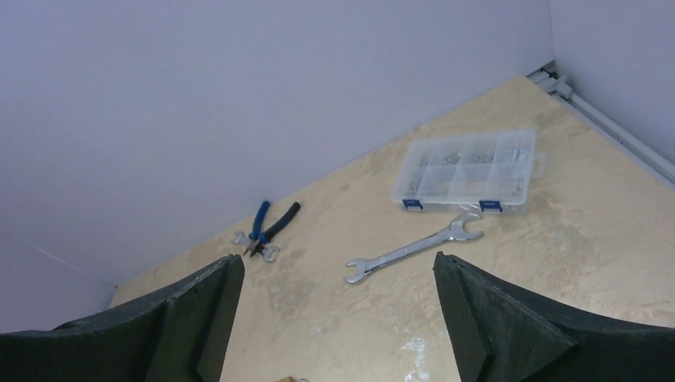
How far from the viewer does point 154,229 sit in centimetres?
82.6

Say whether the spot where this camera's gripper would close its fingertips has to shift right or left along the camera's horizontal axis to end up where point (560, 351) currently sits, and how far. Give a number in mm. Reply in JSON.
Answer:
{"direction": "right", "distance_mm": 43}

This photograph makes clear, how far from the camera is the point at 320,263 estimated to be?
60.7 cm

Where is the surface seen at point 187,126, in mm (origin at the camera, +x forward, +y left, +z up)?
(664, 302, 133)

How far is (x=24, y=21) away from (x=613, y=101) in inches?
35.83

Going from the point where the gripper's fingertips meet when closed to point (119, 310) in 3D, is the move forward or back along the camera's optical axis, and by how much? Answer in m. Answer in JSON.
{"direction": "back", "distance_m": 0.063}

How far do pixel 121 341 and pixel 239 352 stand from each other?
1.863 ft

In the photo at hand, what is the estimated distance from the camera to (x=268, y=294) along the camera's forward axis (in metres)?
0.622

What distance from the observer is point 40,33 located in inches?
21.00

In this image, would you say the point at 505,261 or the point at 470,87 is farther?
the point at 470,87

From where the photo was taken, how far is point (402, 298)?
486 mm

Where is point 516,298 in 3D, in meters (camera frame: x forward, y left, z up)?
(0.091, -0.046, -0.027)

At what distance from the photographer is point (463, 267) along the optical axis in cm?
12.0

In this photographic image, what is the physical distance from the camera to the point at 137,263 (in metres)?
0.894

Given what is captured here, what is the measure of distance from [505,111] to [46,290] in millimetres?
1078

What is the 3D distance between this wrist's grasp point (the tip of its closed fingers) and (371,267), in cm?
40.1

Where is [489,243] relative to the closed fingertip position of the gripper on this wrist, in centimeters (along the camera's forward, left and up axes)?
(32.5, -20.1, -4.0)

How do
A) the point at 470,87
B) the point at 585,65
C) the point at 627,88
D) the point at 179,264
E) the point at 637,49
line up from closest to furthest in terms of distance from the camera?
the point at 637,49
the point at 627,88
the point at 585,65
the point at 470,87
the point at 179,264

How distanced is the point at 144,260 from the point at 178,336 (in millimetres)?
940

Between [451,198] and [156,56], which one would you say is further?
[156,56]

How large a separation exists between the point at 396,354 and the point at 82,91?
0.669 meters

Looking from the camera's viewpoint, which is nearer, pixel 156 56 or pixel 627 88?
pixel 627 88

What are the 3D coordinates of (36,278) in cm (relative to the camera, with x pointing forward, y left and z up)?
(79.9, 72.0, -19.5)

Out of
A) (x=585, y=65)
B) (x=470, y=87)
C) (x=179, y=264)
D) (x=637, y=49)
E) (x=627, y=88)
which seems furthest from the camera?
(x=179, y=264)

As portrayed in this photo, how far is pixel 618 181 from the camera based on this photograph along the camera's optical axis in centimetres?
43.8

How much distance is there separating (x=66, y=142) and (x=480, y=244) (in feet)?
2.503

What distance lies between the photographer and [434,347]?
422 mm
